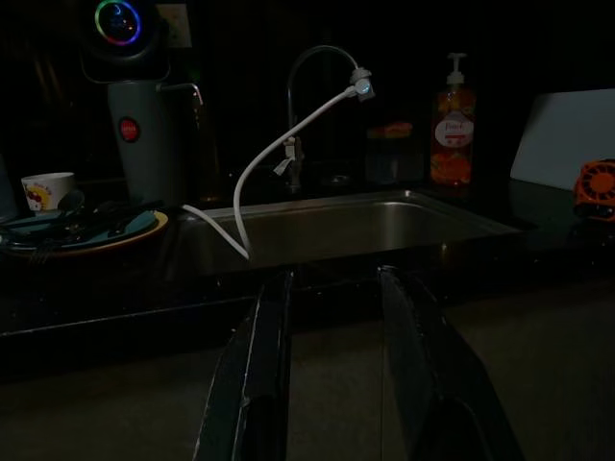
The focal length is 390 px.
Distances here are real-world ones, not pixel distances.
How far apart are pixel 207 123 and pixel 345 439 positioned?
61.1 centimetres

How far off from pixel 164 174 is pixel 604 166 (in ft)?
2.372

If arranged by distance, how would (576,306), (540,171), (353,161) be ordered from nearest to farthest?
(576,306)
(540,171)
(353,161)

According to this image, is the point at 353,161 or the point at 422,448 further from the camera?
the point at 353,161

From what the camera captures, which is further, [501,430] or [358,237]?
[358,237]

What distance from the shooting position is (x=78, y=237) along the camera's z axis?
0.520 m

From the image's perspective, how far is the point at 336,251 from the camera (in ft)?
2.881

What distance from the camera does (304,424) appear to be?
46.6cm

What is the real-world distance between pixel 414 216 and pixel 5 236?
2.302ft

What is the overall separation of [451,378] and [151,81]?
0.751m

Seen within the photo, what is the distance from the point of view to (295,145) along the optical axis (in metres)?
0.831

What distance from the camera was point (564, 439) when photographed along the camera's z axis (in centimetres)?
60.0

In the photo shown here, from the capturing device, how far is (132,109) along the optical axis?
69.7cm

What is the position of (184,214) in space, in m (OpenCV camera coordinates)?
(-0.246, -0.022, 0.784)

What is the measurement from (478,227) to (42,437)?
2.175 feet

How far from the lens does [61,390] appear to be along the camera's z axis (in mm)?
380

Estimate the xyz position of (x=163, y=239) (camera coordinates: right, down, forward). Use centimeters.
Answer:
(-21.5, 2.1, 58.2)

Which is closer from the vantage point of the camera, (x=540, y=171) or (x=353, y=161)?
(x=540, y=171)

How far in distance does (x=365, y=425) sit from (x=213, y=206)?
513 millimetres

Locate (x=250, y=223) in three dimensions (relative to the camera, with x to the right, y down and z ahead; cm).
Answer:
(-11.8, -0.5, 81.4)

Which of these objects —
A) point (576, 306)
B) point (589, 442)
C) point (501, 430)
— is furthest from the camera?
point (589, 442)

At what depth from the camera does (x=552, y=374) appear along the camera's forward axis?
552 mm

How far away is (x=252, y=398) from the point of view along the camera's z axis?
64 mm
